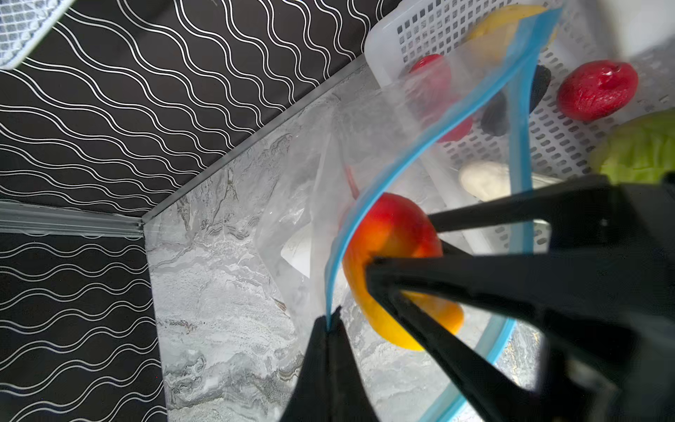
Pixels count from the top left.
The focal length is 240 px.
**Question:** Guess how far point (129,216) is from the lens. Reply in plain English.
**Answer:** Point (129,216) is at a depth of 56.4 cm.

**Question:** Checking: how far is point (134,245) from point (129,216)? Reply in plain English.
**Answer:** The segment joining point (134,245) and point (129,216) has a length of 6.9 cm.

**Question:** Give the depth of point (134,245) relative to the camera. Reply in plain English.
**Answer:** From the viewpoint of this photo, point (134,245) is 57.7 cm away.

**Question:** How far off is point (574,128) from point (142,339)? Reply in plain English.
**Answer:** From point (142,339) to point (574,128) it is 81.4 cm.

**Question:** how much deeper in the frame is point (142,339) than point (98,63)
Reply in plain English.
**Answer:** Relative to the camera, point (142,339) is deeper than point (98,63) by 19.4 cm.

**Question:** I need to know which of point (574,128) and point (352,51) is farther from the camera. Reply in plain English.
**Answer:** Of the two, point (574,128) and point (352,51), the farther is point (352,51).

